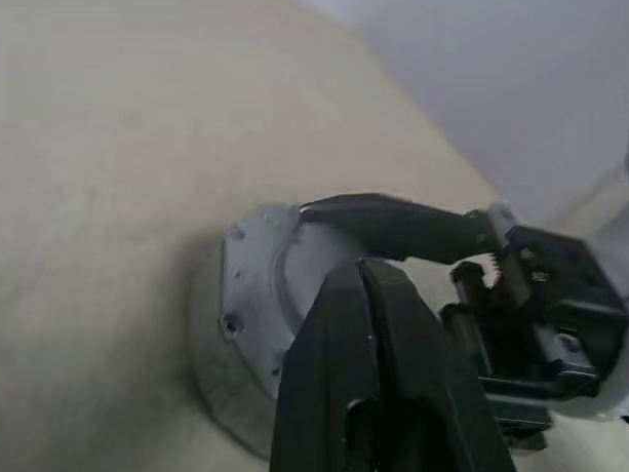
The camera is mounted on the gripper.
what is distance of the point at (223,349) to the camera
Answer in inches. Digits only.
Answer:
4.5
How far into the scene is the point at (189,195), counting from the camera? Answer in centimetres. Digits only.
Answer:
17.3
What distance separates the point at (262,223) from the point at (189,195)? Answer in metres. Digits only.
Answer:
0.044
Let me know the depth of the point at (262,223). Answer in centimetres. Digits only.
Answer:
14.9
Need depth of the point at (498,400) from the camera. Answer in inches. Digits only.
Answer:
4.6
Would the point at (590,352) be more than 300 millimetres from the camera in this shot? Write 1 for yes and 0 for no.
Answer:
0
